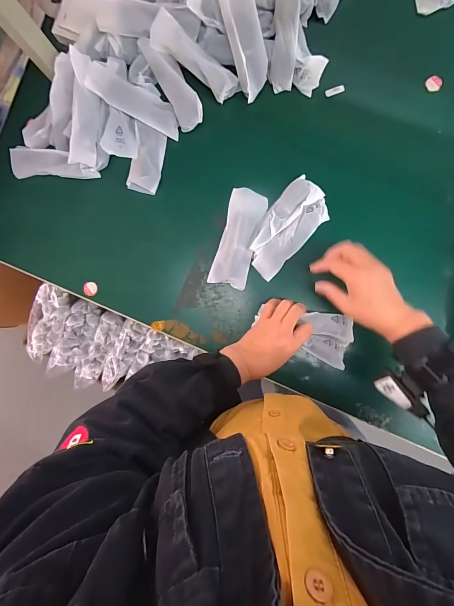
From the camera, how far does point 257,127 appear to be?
0.55 metres

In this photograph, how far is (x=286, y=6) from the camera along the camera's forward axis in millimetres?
460

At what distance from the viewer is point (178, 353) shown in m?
0.83

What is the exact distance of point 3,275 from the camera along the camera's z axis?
0.94 metres

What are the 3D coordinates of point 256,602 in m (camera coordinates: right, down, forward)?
(0.014, 0.139, 0.144)

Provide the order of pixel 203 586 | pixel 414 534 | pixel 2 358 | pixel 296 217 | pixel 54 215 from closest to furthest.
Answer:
pixel 203 586 → pixel 414 534 → pixel 296 217 → pixel 54 215 → pixel 2 358

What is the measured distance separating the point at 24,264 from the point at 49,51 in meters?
0.33

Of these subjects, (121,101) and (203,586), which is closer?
(203,586)

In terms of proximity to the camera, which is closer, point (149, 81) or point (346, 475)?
point (346, 475)

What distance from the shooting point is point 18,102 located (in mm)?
558

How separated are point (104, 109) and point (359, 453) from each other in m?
0.58

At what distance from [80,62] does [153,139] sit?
0.468 feet

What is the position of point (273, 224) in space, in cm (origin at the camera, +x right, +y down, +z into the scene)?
(7.2, -12.2, 48.4)

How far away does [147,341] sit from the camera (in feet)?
2.72

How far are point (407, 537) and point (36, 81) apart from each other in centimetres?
79.2

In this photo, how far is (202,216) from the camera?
61.3 cm

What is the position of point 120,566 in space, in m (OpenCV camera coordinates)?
(-0.054, 0.133, 0.157)

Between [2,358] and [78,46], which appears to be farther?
[2,358]

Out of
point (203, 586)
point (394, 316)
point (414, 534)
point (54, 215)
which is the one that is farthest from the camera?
point (54, 215)

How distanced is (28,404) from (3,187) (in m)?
1.55

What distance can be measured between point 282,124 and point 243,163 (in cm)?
9.2

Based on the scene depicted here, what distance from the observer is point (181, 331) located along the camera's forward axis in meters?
0.52

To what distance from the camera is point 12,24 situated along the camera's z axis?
416 millimetres
